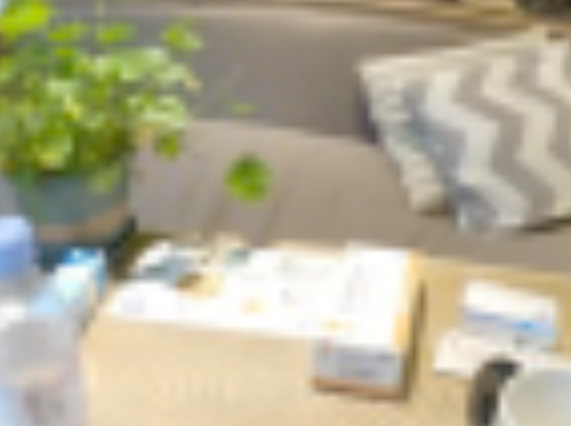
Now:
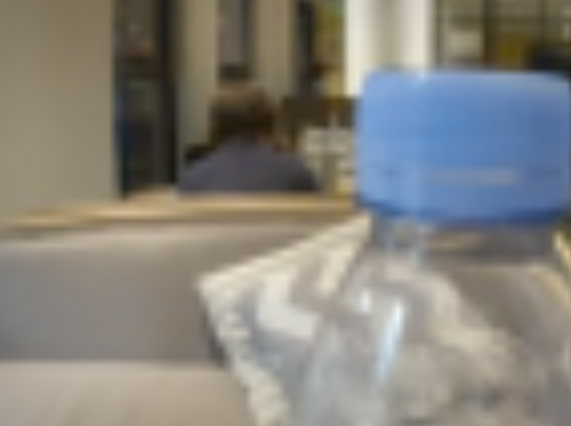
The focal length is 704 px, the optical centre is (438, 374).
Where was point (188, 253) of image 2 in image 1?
[353, 38]
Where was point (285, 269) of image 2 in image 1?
[452, 68]
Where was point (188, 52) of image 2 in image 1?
out of view
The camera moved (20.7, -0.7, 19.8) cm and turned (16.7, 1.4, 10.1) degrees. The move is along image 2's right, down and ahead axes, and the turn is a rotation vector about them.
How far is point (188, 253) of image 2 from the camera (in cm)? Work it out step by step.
Match in image 1: (353, 38)
Lens distortion: too large to triangulate
Depth by eye: about 141.5 cm
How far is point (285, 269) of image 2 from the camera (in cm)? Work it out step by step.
Match in image 1: (452, 68)
Lens distortion: too large to triangulate
Depth by eye: about 131.1 cm
